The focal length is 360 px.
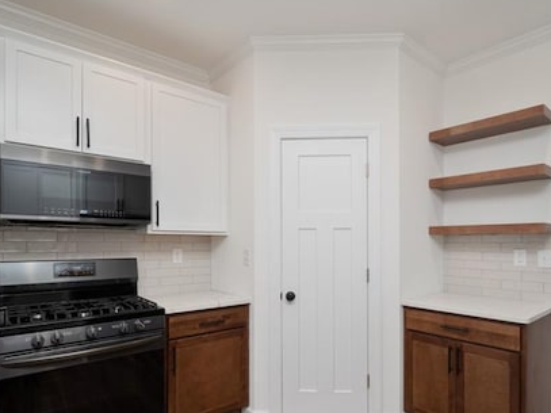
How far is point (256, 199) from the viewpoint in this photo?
274 centimetres

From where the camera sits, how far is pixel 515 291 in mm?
2510

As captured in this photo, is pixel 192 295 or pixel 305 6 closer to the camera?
pixel 305 6

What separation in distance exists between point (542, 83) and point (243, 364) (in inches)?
119

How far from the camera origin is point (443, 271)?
2920 mm

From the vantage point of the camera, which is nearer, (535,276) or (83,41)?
(535,276)

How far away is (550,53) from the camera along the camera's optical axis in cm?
252

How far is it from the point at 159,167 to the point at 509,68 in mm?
2771

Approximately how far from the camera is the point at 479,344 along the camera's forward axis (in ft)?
6.86

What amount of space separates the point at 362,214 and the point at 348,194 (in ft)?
0.59

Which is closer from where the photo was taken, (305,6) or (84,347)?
(84,347)

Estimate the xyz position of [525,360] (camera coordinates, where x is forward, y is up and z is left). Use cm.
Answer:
(191, -90, -147)

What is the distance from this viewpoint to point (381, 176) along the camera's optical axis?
2.62 meters

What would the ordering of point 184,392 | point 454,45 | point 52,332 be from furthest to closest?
point 454,45
point 184,392
point 52,332

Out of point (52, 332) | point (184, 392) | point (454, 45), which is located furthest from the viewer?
point (454, 45)

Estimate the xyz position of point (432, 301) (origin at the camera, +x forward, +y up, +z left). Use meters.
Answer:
(2.49, -0.70, -1.16)

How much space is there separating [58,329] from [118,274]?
780mm

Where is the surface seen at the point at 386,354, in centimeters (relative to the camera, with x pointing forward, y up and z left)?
(250, -109, -82)

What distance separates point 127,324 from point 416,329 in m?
1.91

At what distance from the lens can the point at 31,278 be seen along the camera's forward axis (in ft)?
8.01

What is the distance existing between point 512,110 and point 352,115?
1242 mm

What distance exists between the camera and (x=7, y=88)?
88.8 inches

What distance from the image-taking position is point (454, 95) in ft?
10.1
